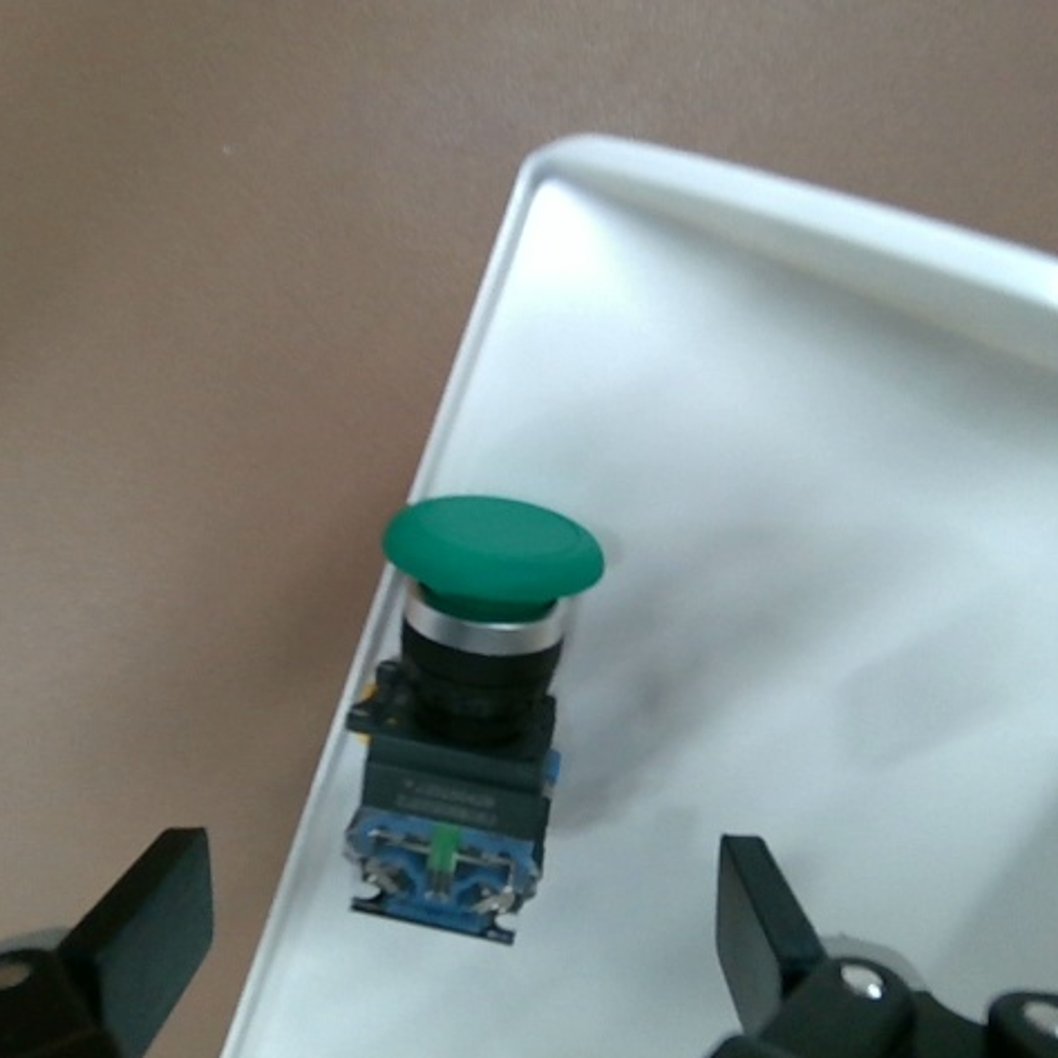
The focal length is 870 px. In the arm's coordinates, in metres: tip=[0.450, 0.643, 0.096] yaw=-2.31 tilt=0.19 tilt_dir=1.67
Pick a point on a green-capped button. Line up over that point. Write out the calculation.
Green-capped button: pixel (490, 560)
Going straight down, the gripper lands at: (472, 855)
Offset right in the image ≈ 0.006 m
Offset up in the image ≈ 0.061 m
Image right, in the arm's axes = (cos(yaw), sin(yaw)) = (cos(-2.31), sin(-2.31)) = (-0.674, -0.739)
Image up, in the arm's axes = (-sin(yaw), cos(yaw)) = (0.739, -0.674)
Move = offset right * image right + offset up * image up = 0.006 * (-0.674, -0.739) + 0.061 * (0.739, -0.674) = (0.041, -0.046) m
Goal = tip + move = (0.450, 0.643) + (0.041, -0.046) = (0.491, 0.597) m
Distance to move = sqrt(0.041^2 + (-0.046)^2) = 0.062 m
Lined up already (within 0.02 m)? 0.062 >= 0.02, so no
